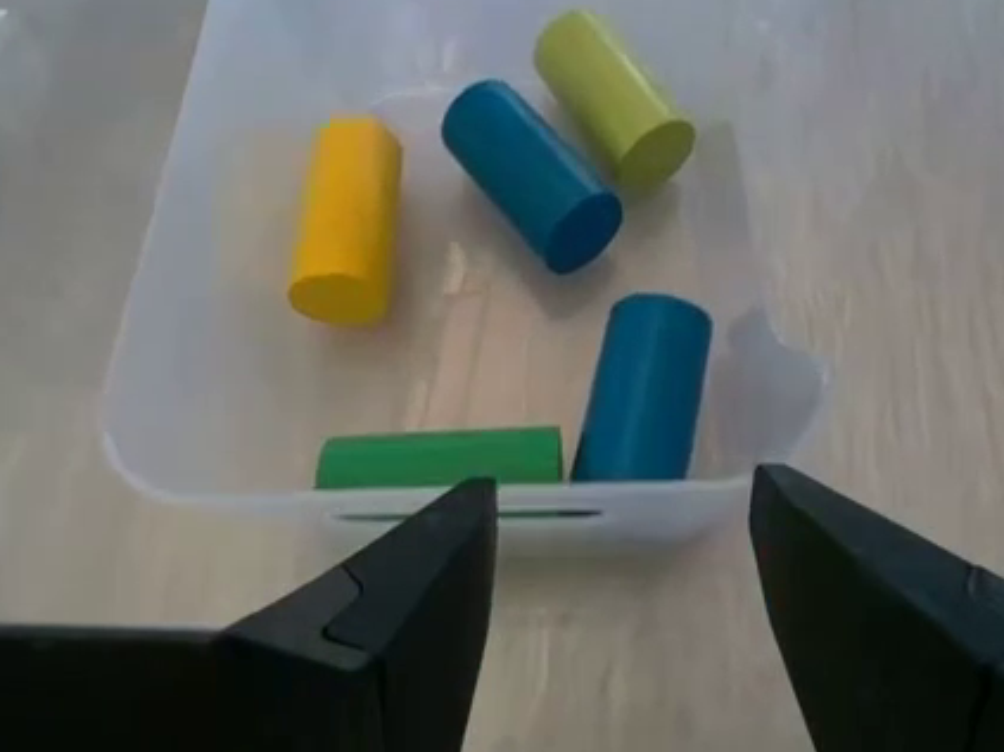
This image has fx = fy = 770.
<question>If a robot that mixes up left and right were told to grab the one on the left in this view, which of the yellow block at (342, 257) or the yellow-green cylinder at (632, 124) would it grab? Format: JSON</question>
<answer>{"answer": "the yellow-green cylinder"}</answer>
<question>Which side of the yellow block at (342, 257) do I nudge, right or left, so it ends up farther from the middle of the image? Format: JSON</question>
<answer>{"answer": "right"}</answer>
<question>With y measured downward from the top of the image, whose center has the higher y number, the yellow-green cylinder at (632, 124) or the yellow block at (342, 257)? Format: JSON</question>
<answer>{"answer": "the yellow block"}</answer>
